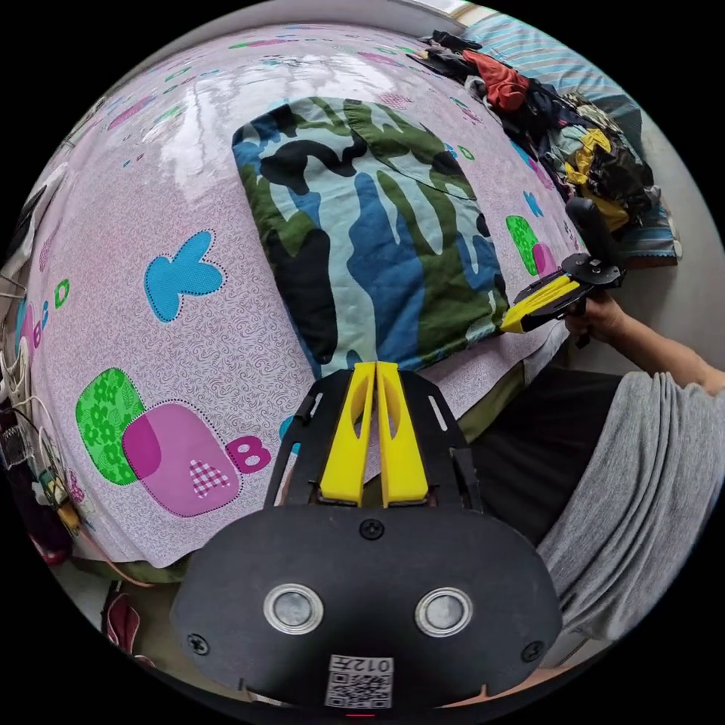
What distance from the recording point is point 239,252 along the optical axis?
0.578ft

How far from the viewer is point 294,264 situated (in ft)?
0.523

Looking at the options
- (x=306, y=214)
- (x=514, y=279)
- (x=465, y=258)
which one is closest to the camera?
(x=306, y=214)

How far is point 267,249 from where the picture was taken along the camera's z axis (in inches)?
6.08

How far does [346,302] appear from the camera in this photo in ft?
0.585

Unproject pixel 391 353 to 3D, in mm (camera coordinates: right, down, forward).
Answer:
(24, -15, 200)

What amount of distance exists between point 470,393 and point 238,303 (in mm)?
310

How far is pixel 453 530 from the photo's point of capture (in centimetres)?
4.4

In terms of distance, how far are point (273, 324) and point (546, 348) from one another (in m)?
0.517

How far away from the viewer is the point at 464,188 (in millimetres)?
205

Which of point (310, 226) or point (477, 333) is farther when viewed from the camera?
point (477, 333)

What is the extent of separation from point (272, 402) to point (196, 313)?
12.1 centimetres

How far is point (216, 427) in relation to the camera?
18.0 cm

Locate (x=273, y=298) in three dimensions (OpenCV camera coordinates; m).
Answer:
(-0.092, -0.069, 0.193)

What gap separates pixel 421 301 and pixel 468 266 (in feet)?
0.278

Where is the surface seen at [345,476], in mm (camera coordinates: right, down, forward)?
(-7, 37, 66)

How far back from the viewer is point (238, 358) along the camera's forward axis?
0.604ft

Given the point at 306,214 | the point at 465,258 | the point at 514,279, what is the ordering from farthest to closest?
the point at 514,279
the point at 465,258
the point at 306,214

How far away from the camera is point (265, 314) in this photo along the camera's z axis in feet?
0.626

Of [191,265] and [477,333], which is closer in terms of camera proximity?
[191,265]

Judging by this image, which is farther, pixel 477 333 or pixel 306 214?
pixel 477 333

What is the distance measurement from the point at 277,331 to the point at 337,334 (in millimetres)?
63

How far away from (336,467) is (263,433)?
6.24 inches
